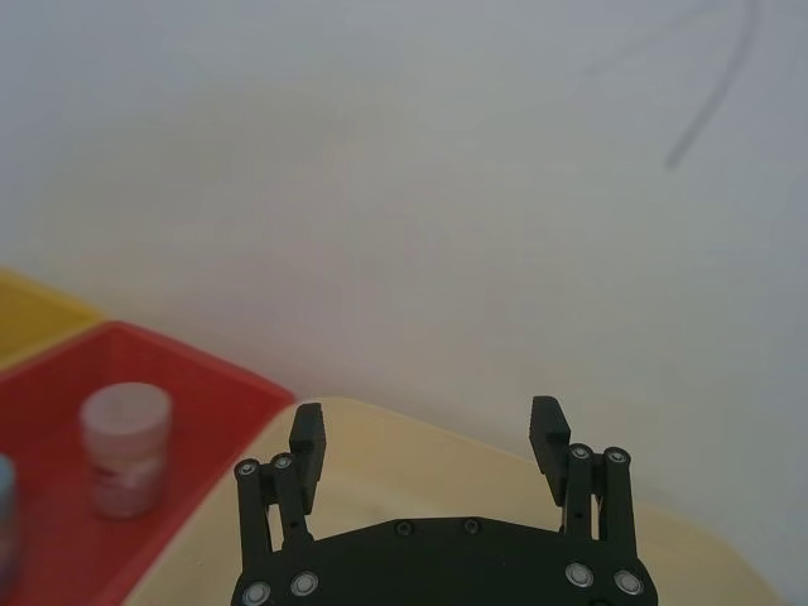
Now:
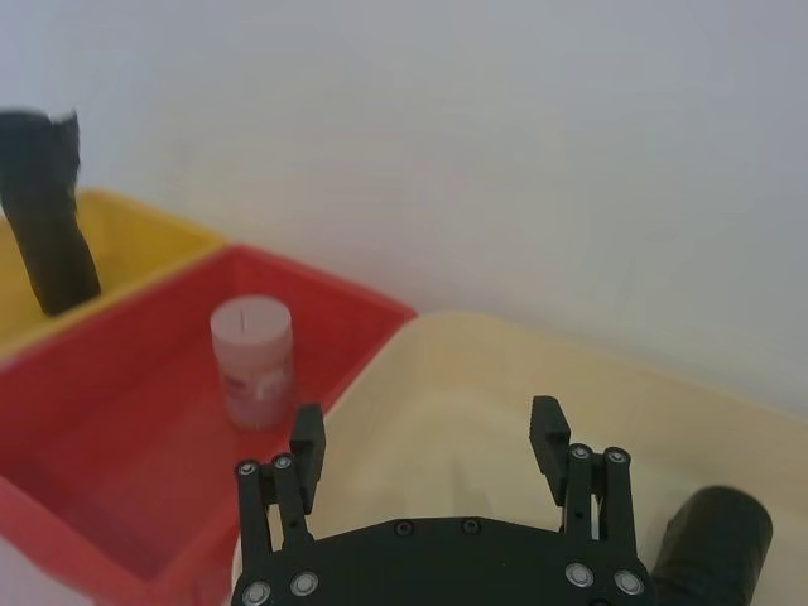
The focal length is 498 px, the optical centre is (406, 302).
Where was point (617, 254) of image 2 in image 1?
[427, 340]
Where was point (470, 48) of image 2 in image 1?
[292, 171]
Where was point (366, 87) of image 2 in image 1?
[201, 196]
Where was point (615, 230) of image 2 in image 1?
[423, 321]
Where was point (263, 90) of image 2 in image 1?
[97, 192]
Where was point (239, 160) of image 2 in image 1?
[71, 256]
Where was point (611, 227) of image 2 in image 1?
[420, 318]
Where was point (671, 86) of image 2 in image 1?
[450, 210]
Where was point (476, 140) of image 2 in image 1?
[303, 246]
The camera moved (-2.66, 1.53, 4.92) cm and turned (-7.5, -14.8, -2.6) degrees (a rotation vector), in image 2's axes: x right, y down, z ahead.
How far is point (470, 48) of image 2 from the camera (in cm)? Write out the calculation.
Same point in image 1: (292, 171)
Lens distortion: small
With the camera's turn undone = (292, 171) rotated by (7.5, 14.8, 2.6) degrees = (428, 100)
Shift in y = 100 − 48 = 52 px
Pixels from centre = 100 − 302 = -202 px
Depth = (focal length × move down − pixels from centre × move ahead) ÷ shift = (498 × 1.53 − (-202) × 4.92) ÷ 52 = (761.94 − (-993.84)) ÷ 52 = 1755.78 ÷ 52 = 33.8 cm
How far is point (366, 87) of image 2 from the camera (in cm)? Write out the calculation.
Same point in image 1: (201, 196)
Lens distortion: small
With the camera's turn undone = (201, 196) rotated by (7.5, 14.8, 2.6) degrees = (341, 129)
Shift in y = 129 − 87 = 42 px
Pixels from centre = 129 − 302 = -173 px
Depth = (focal length × move down − pixels from centre × move ahead) ÷ shift = (498 × 1.53 − (-173) × 4.92) ÷ 42 = (761.94 − (-851.16)) ÷ 42 = 1613.1 ÷ 42 = 38.4 cm
